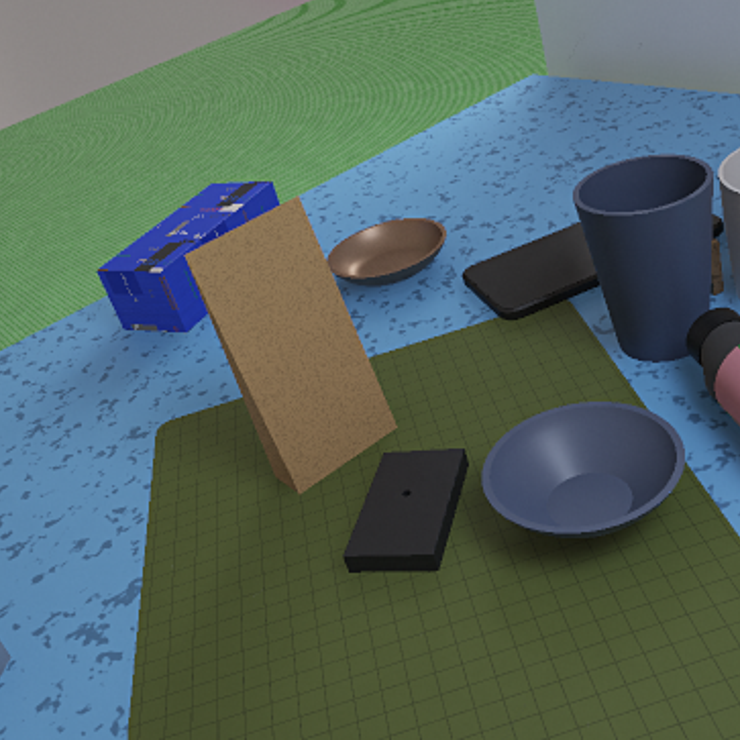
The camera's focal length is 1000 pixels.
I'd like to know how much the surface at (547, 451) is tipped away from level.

roughly 44°

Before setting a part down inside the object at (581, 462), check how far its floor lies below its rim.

roughly 2.2 centimeters

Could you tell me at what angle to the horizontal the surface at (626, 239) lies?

roughly 83°

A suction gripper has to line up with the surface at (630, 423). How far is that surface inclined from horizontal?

roughly 52°

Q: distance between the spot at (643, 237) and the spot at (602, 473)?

roughly 11.2 centimeters

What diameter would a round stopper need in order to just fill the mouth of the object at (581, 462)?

roughly 7.9 centimeters

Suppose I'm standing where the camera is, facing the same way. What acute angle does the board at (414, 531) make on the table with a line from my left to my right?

roughly 74°

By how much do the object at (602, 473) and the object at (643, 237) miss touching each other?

roughly 6.4 centimeters

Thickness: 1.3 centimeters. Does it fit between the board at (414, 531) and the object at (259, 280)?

yes

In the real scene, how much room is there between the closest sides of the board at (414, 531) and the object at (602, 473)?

roughly 2.3 centimeters

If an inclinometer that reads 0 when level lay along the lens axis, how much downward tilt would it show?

roughly 30°

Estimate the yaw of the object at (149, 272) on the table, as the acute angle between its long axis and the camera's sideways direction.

roughly 61°

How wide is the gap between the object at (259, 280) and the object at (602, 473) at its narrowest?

roughly 8.5 centimeters

